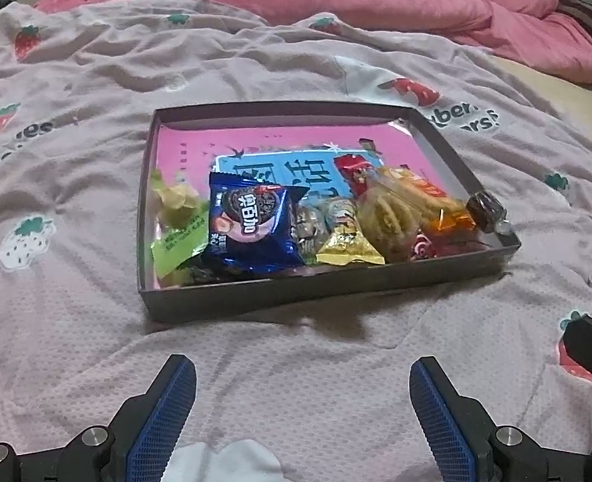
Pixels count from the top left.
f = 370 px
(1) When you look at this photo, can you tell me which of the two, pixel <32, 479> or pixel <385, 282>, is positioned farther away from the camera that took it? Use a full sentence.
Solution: Checking pixel <32, 479> against pixel <385, 282>, the farther from the camera turns out to be pixel <385, 282>.
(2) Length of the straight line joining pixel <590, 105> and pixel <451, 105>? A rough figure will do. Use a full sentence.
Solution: Measured in 3D, the distance from pixel <590, 105> to pixel <451, 105> is 0.79 m.
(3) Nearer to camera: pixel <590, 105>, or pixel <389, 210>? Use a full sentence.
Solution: Looking at pixel <590, 105> and pixel <389, 210>, the camera sits closer to pixel <389, 210>.
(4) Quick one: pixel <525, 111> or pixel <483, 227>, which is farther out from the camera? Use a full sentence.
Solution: Given pixel <483, 227> and pixel <525, 111>, the farther one from the lens is pixel <525, 111>.
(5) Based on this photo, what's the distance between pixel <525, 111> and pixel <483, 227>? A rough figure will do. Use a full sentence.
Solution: The actual distance between pixel <525, 111> and pixel <483, 227> is close to 0.38 m.
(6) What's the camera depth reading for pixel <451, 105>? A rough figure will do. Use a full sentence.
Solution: The estimated depth of pixel <451, 105> from the camera is 0.45 m.
